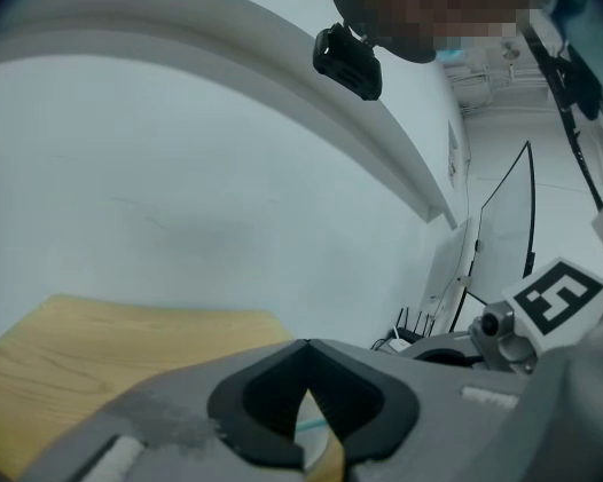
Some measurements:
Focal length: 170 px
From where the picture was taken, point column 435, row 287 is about 1356 mm away.
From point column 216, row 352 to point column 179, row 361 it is 72 mm.
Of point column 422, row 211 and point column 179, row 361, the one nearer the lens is point column 179, row 361.
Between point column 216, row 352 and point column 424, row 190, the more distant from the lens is point column 424, row 190.
